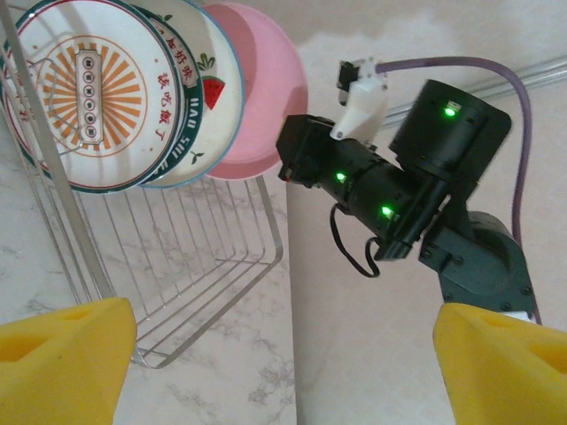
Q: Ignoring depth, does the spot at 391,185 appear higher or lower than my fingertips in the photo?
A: In the photo, the spot at 391,185 appears higher than the fingertips.
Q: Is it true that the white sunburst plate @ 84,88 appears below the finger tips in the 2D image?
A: No.
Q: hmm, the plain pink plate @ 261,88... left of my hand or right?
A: Easy: left.
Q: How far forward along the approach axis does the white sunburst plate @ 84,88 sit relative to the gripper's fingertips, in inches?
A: 10.8 in more.
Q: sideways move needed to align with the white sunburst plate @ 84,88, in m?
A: 0.197 m to the left, more or less.
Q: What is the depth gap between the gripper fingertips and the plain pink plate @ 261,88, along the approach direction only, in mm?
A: That'd be 349 mm.
